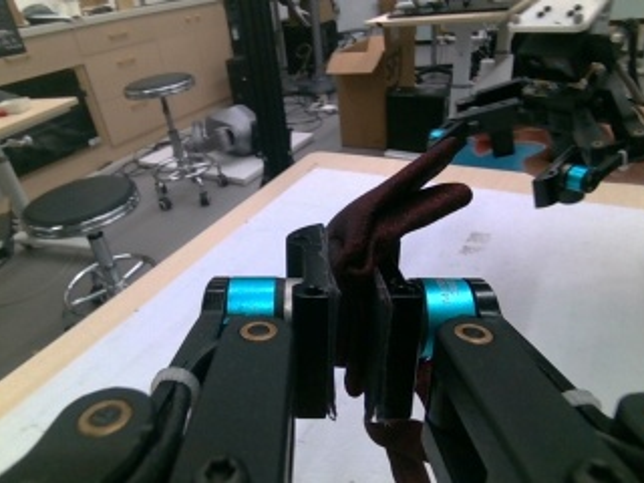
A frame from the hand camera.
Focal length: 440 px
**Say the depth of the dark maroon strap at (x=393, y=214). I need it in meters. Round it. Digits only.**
0.1

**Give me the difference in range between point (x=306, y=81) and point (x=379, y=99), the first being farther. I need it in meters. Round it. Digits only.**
1.4

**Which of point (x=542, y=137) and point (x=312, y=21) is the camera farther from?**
point (x=312, y=21)

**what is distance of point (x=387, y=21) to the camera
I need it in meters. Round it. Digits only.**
2.0

